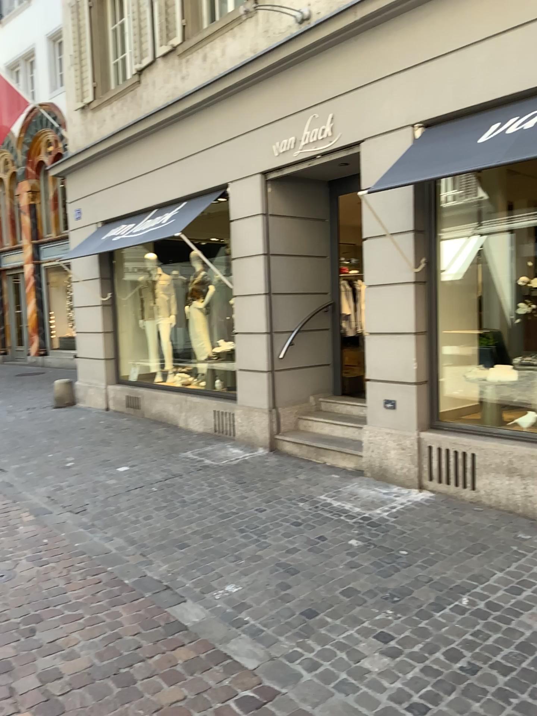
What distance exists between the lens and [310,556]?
372cm

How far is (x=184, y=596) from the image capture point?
330cm

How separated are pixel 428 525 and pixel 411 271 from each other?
1.96m

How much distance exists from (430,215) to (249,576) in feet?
10.2

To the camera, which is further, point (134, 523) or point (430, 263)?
point (430, 263)

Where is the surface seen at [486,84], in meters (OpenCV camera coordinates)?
(1.51, -1.89, 4.16)

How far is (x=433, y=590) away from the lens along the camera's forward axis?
10.6 ft

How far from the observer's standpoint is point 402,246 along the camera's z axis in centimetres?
478

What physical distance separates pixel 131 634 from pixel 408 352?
2.98 metres

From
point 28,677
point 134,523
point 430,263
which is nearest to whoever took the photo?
point 28,677

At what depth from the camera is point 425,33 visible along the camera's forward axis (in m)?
4.52

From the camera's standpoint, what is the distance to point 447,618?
295 centimetres

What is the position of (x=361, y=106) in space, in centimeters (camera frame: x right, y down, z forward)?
(74, -202, 485)

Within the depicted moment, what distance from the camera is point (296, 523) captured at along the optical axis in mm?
4266

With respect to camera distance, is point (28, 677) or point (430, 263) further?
point (430, 263)

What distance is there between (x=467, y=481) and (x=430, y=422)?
1.83 ft

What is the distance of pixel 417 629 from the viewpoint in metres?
2.87

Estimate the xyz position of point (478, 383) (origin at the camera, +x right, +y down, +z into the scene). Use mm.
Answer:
(1663, 217, 4770)

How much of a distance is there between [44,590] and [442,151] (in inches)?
148

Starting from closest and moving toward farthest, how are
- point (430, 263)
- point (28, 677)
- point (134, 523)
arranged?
point (28, 677), point (134, 523), point (430, 263)

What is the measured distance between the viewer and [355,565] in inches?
141

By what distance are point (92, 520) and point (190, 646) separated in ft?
6.31

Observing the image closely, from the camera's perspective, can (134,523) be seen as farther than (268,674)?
Yes
